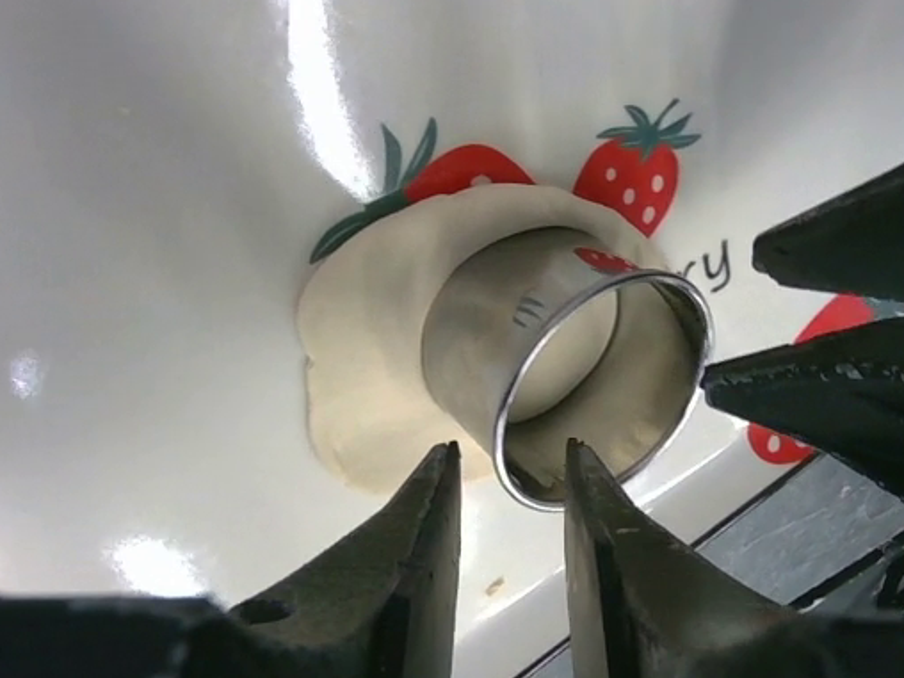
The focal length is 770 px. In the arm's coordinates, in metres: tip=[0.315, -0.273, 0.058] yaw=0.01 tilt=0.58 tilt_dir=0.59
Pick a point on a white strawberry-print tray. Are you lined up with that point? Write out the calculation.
White strawberry-print tray: at (88, 125)
Spot straight below the gripper: (469, 408)
Error right in the image ≈ -0.055 m
Error up in the image ≈ 0.062 m
Image right, in the arm's axes = (cos(yaw), sin(yaw)) = (cos(0.01), sin(0.01)) = (1.000, 0.010)
Image up, in the arm's axes = (-sin(yaw), cos(yaw)) = (-0.010, 1.000)
Move = error right * image right + error up * image up = -0.055 * (1.000, 0.010) + 0.062 * (-0.010, 1.000) = (-0.056, 0.061) m
Target = tip + move = (0.315, -0.273) + (-0.056, 0.061) = (0.259, -0.212) m
Length of the move = sqrt((-0.056)^2 + 0.061^2) = 0.083 m
Lined up (within 0.02 m)? 0.083 >= 0.02, so no
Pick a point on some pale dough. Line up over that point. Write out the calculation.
Pale dough: at (376, 422)
Spot straight below the gripper: (469, 408)
Error right in the image ≈ -0.014 m
Error up in the image ≈ -0.016 m
Image right, in the arm's axes = (cos(yaw), sin(yaw)) = (cos(0.01), sin(0.01)) = (1.000, 0.010)
Image up, in the arm's axes = (-sin(yaw), cos(yaw)) = (-0.010, 1.000)
Move = error right * image right + error up * image up = -0.014 * (1.000, 0.010) + (-0.016) * (-0.010, 1.000) = (-0.014, -0.016) m
Target = tip + move = (0.315, -0.273) + (-0.014, -0.016) = (0.301, -0.289) m
Length of the move = sqrt((-0.014)^2 + (-0.016)^2) = 0.021 m
Already lined up (within 0.02 m)? 0.021 >= 0.02, so no
